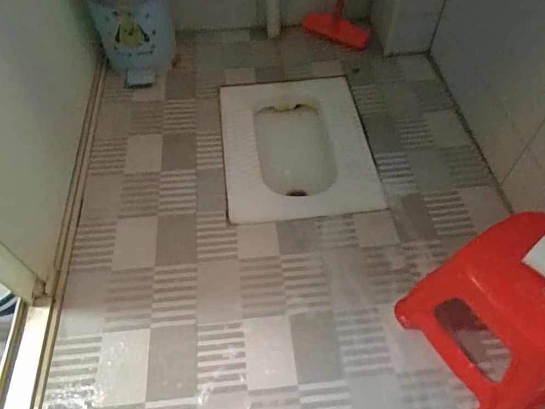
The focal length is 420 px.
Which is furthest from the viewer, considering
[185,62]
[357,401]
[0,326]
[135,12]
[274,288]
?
[185,62]

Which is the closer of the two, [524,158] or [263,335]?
[263,335]

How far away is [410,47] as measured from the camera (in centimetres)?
144.6

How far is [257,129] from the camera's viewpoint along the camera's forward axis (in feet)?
4.558

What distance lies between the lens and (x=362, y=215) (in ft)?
3.595

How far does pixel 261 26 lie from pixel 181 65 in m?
0.333

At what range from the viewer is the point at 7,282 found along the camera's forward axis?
0.827 m

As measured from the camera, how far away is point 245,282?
0.984 meters

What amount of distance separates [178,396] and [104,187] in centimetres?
61.7

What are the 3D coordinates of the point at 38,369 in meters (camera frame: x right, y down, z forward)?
(-0.479, 0.338, 0.862)

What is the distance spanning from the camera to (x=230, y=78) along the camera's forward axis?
1434 millimetres

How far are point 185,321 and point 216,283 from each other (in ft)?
0.364

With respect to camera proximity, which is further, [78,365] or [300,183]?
[300,183]

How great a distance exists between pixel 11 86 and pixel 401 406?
113.7 centimetres

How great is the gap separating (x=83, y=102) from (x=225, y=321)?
29.09 inches

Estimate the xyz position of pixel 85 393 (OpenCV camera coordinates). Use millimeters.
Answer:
(-367, 370, 828)

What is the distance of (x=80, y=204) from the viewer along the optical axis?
111.1cm

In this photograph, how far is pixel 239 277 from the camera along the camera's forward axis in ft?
3.256

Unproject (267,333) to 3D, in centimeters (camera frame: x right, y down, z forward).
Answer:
(-1.1, 27.8, 91.2)

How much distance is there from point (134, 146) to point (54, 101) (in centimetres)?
23.9

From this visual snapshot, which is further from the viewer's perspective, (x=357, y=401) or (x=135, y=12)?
(x=135, y=12)

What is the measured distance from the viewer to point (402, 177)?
1.169 meters

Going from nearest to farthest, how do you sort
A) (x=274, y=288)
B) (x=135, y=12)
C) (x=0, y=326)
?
(x=274, y=288), (x=0, y=326), (x=135, y=12)
